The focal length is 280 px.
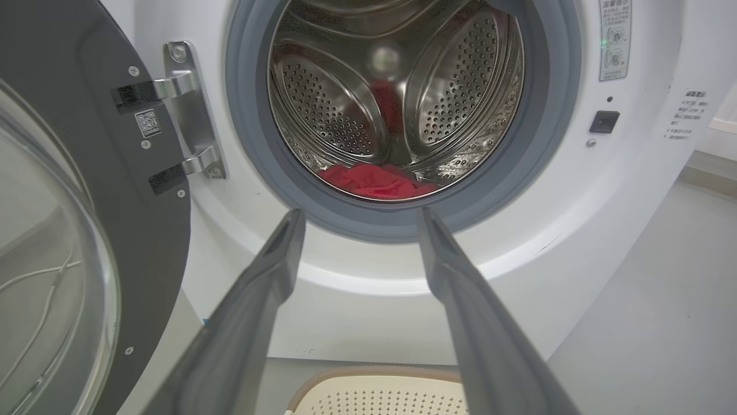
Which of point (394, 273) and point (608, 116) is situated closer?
point (608, 116)

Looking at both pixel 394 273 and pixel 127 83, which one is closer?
pixel 127 83

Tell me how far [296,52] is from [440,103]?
33.5cm

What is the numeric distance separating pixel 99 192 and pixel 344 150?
0.55 metres

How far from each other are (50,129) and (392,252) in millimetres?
340

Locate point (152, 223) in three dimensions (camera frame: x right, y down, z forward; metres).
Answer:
(-0.193, 0.021, 0.252)

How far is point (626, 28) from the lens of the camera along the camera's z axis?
0.751 feet

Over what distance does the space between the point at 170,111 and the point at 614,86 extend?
428 millimetres

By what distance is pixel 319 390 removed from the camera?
0.39 metres

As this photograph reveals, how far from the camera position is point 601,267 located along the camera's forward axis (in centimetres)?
36.0

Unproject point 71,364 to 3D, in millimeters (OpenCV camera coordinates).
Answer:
(-210, 116, 189)

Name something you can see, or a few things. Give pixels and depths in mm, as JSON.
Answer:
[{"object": "clothes", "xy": [373, 181], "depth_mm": 505}]

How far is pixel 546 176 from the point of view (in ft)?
1.02

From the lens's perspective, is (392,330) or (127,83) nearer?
(127,83)

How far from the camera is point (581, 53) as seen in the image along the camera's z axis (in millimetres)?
245

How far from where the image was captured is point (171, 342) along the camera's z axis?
54.0 cm

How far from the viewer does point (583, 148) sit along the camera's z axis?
0.29 metres

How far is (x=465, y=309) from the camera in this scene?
2.65 inches
